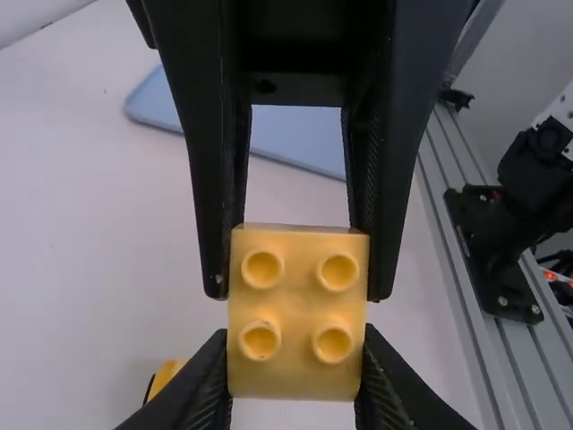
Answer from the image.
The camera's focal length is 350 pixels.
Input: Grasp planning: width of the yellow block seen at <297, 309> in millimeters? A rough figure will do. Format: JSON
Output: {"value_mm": 31}
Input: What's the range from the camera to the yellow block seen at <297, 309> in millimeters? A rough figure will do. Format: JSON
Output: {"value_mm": 77}
